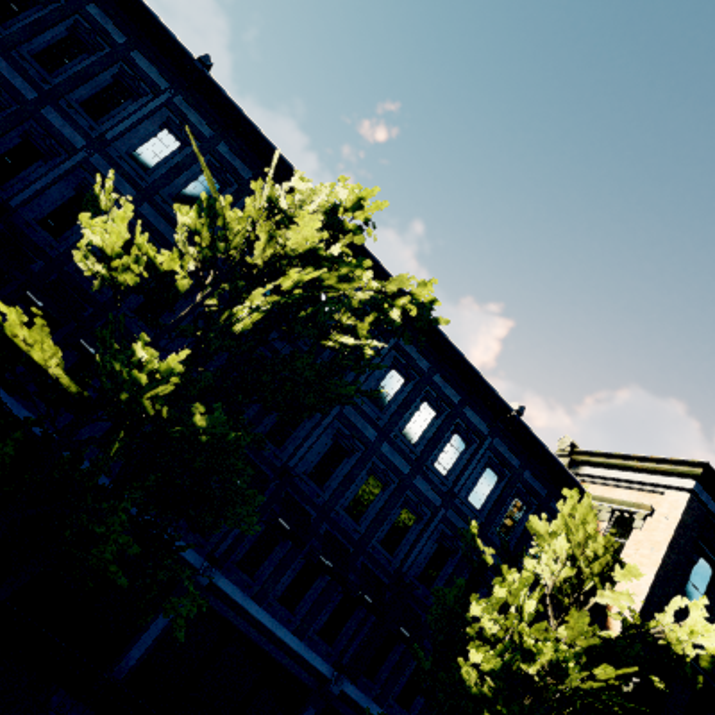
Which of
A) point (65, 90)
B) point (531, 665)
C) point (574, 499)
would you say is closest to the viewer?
point (531, 665)

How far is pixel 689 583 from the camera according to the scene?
713 inches

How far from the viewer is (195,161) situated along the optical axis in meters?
16.4

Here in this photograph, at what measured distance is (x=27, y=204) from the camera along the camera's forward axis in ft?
48.2

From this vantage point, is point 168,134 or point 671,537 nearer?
point 168,134

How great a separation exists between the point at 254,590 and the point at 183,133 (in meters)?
13.1

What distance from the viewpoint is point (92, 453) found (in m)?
15.0

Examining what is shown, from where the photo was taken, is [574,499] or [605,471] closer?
[574,499]

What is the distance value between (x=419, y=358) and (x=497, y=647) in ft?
31.3

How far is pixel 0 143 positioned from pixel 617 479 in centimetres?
2188

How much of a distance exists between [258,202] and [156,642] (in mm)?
11269

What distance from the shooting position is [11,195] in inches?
566

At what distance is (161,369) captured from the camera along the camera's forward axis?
26.8 feet

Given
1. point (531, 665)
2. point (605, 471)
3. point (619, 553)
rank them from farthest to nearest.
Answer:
1. point (605, 471)
2. point (619, 553)
3. point (531, 665)

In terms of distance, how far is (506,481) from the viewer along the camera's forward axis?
20.4 metres

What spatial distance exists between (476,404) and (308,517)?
22.7 ft

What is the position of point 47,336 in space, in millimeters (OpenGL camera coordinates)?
(-4079, 302, -7735)

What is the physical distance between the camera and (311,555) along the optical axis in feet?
56.3

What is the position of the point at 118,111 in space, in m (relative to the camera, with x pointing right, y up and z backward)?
(-6.64, 6.91, -15.71)

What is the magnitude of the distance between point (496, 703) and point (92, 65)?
18013 mm

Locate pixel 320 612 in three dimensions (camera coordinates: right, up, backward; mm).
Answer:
(-991, -7182, -17083)

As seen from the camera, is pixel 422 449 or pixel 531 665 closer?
pixel 531 665

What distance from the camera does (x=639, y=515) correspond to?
1898 centimetres
